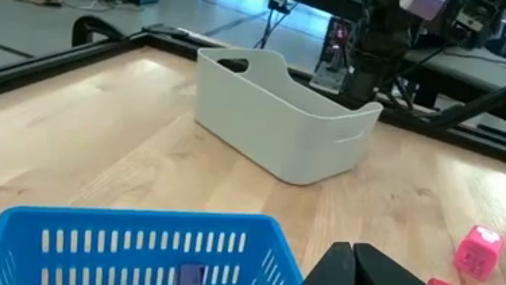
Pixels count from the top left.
The real width of the red block seen at x=478, y=251 is roughly 3 centimetres.
